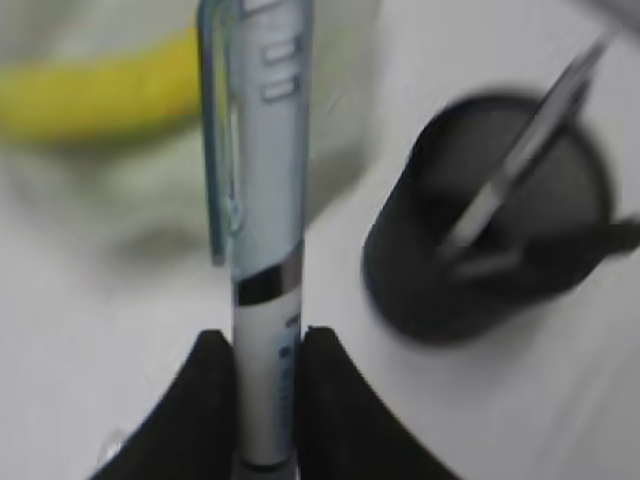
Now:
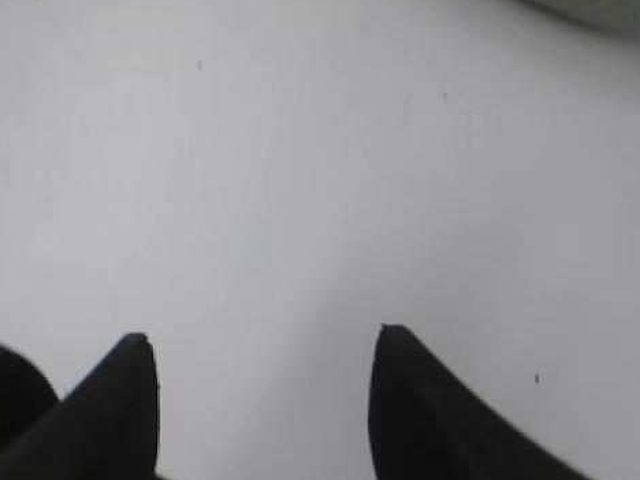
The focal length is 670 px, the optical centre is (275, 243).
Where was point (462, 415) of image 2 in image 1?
on the gripper
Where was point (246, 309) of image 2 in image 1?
out of view
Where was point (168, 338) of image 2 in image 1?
out of view
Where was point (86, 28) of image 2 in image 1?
out of view
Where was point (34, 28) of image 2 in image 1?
out of view
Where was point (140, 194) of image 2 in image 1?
out of view
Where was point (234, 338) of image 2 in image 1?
out of view
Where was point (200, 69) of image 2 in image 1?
out of view
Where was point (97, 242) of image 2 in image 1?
out of view
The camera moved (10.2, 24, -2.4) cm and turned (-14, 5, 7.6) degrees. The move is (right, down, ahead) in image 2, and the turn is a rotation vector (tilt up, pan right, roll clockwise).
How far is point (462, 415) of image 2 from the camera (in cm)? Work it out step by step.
Match in image 1: it moves with the camera, so can't triangulate
Depth by eye ~ 8.9 cm
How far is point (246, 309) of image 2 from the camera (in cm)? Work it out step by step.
Match in image 1: out of view, so can't triangulate
Depth by eye ~ 34.1 cm
